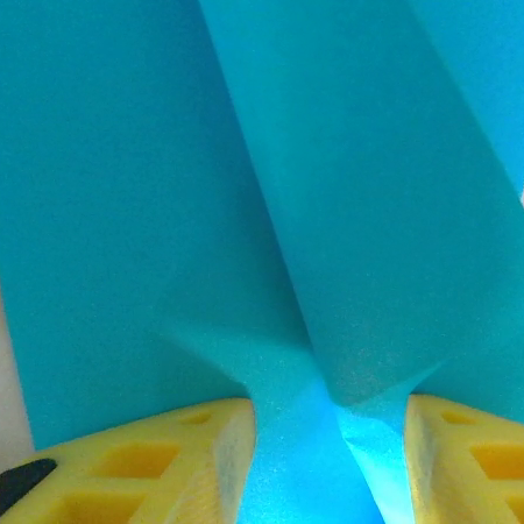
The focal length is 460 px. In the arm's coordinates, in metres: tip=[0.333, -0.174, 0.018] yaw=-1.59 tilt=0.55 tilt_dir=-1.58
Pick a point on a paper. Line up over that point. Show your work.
Paper: at (129, 198)
Going straight down, the gripper lands at: (313, 403)
Offset right in the image ≈ -0.028 m
Offset up in the image ≈ 0.050 m
Image right, in the arm's axes = (cos(yaw), sin(yaw)) = (cos(-1.59), sin(-1.59)) = (-0.019, -1.000)
Image up, in the arm's axes = (-sin(yaw), cos(yaw)) = (1.000, -0.019)
Move = offset right · image right + offset up · image up = -0.028 · (-0.019, -1.000) + 0.050 · (1.000, -0.019) = (0.051, 0.027) m
Target = tip + move = (0.333, -0.174) + (0.051, 0.027) = (0.384, -0.147) m
Length of the move = √(0.051² + 0.027²) = 0.058 m
Already lined up (within 0.02 m)? 0.058 ≥ 0.02, so no
